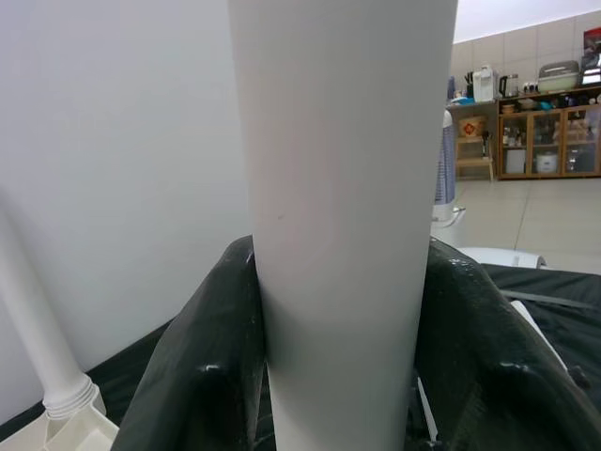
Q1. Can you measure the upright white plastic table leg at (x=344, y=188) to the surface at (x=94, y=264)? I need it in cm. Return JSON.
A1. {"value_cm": 56.5}

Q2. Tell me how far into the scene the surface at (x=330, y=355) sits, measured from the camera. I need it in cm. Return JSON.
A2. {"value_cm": 7.1}

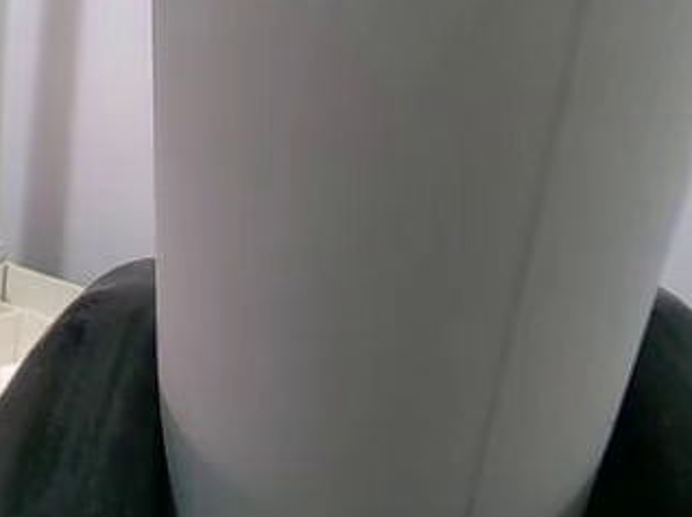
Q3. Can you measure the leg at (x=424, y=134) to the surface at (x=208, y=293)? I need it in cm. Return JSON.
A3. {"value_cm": 1.8}

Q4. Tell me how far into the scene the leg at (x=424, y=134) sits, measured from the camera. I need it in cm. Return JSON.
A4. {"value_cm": 5.4}

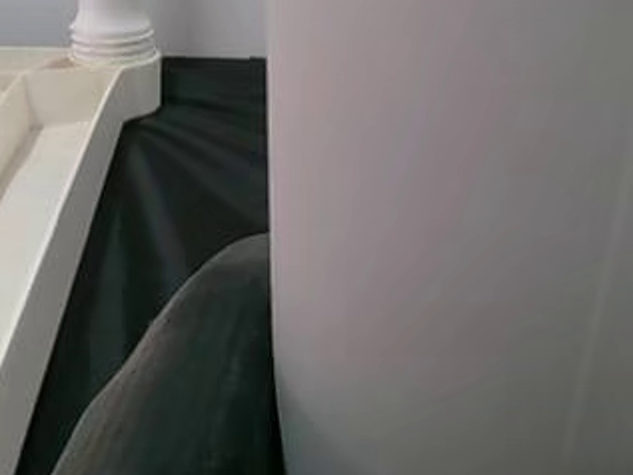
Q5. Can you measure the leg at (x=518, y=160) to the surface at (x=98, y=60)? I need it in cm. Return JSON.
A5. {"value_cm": 52.2}

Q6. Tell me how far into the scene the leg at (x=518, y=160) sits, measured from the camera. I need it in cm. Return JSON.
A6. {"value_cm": 5.2}

